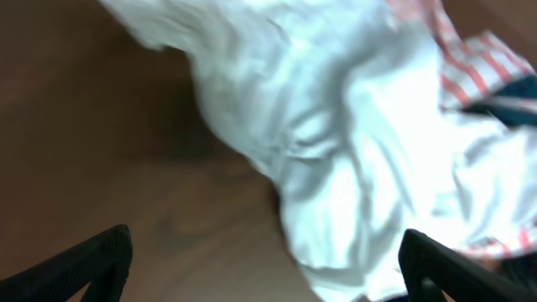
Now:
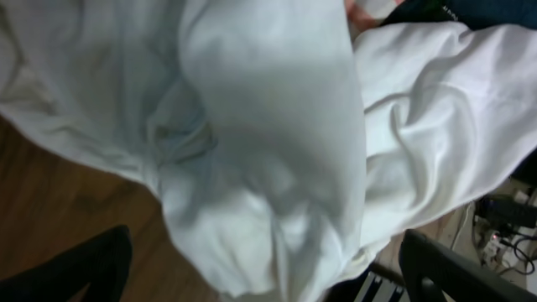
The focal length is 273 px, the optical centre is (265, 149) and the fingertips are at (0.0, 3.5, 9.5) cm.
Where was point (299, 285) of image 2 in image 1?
[374, 259]
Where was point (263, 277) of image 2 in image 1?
[344, 254]
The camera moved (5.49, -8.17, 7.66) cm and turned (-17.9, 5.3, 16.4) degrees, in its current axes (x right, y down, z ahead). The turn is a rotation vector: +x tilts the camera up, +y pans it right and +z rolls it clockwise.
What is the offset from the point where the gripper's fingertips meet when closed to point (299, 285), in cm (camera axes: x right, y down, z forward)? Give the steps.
In image 1: (374, 259)
Lens distortion: small
Without the rotation = (374, 259) rotated by (17.9, -5.3, -16.4) degrees = (353, 139)
Disparity in y = 139 - 285 = -146 px
Pixels from centre = 139 - 149 = -10 px
Depth = (focal length * move down - pixels from centre * move ahead) / disparity = (273 * (-8.17) - (-10) * 7.66) / (-146) = (-2230.41 - (-76.6)) / (-146) = -2153.81 / (-146) = 14.8 cm
Right of the camera = (x - centre x) * depth / focal length = (299 - 265) * 14.8 / 273 = 1.8 cm
Down from the camera = (y - centre y) * depth / focal length = (285 - 149) * 14.8 / 273 = 7.4 cm
From the fingertips = (right, down, depth) - fingertips = (1.8, 7.4, 14.8) - (0.0, 3.5, 9.5) = (1.8, 3.9, 5.3) cm
Between the fingers? no
